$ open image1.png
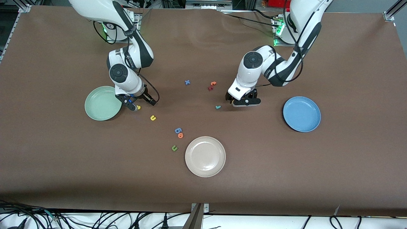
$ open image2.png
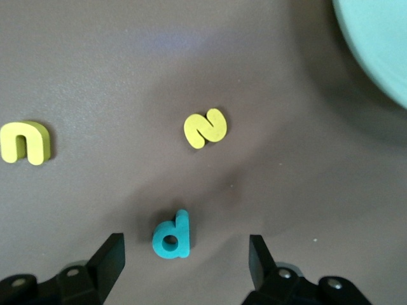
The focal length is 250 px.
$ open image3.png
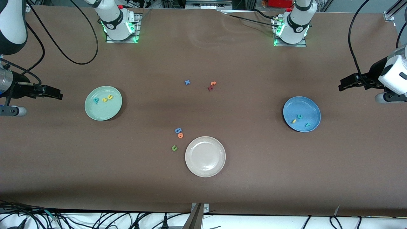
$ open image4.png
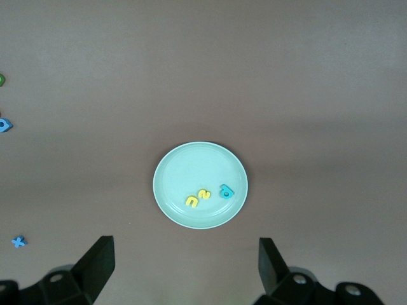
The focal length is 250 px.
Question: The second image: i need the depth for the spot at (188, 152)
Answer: 6.0 in

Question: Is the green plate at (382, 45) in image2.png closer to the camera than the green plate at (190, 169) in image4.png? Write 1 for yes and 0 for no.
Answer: 1

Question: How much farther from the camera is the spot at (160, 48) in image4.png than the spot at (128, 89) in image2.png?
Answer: 12.6 in

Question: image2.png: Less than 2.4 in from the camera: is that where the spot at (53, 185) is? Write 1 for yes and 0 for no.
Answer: 0

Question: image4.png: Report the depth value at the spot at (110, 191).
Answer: 21.4 in

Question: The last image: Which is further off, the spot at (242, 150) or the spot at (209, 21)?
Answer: the spot at (242, 150)

